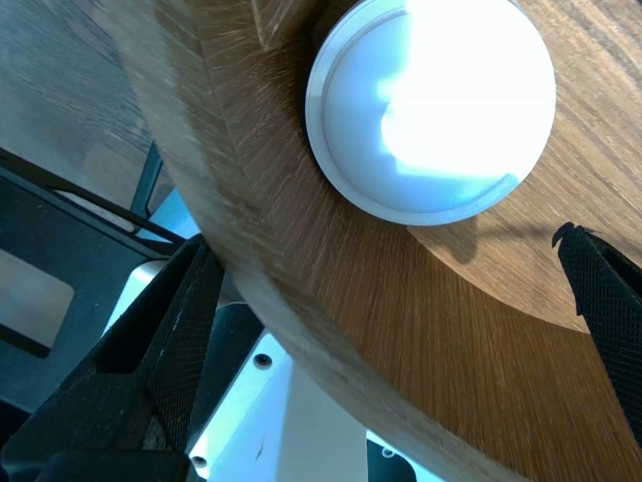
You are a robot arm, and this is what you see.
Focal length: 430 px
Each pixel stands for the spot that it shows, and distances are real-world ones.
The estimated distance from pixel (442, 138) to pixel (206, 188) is 7.3 cm.
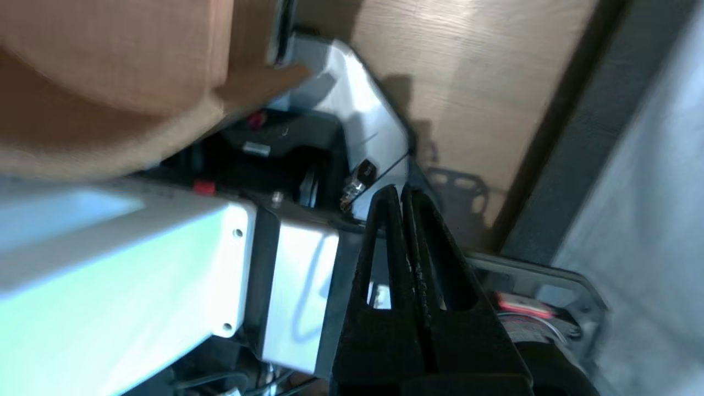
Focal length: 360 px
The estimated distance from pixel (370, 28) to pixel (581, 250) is 52.2 cm.
